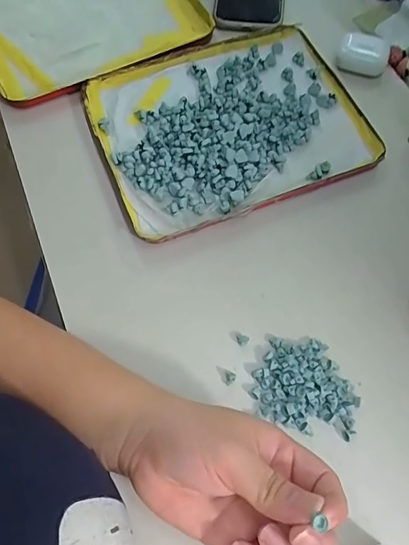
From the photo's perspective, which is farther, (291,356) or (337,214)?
(337,214)

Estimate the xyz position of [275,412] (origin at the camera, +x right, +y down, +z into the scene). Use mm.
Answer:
(52, 102, 315)

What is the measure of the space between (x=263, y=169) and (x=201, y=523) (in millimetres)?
290

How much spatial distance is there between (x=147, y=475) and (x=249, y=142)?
29.5 cm

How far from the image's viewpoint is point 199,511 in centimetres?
24.7

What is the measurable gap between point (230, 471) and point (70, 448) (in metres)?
0.09

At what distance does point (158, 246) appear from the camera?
37.1 centimetres

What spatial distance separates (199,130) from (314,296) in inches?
7.38

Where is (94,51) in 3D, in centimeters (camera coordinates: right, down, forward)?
(-12.4, -24.9, 48.8)

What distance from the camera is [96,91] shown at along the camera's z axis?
1.462 ft

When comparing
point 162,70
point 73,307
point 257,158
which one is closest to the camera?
point 73,307

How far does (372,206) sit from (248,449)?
0.865ft

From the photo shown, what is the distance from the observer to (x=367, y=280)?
382 mm

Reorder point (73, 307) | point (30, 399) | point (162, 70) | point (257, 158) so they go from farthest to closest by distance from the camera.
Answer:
point (162, 70)
point (257, 158)
point (73, 307)
point (30, 399)

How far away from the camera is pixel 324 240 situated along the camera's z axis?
1.271 feet

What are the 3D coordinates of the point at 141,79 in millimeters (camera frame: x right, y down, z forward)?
(-67, -205, 459)

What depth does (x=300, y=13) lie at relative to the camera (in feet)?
1.64

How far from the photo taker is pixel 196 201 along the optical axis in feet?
1.26

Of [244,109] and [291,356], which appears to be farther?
[244,109]

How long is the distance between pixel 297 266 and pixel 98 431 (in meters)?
0.21

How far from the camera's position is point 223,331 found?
34.4 cm

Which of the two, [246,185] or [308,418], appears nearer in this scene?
[308,418]

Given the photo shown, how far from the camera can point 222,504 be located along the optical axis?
249 millimetres
